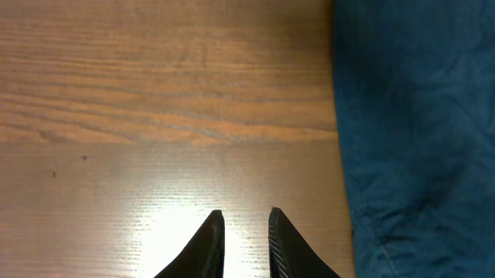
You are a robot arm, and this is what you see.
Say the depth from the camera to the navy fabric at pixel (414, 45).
10.6 in
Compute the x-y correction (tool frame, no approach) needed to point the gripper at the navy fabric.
right 7.2 in; up 2.0 in
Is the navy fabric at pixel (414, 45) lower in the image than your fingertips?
no
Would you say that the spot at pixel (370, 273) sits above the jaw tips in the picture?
no
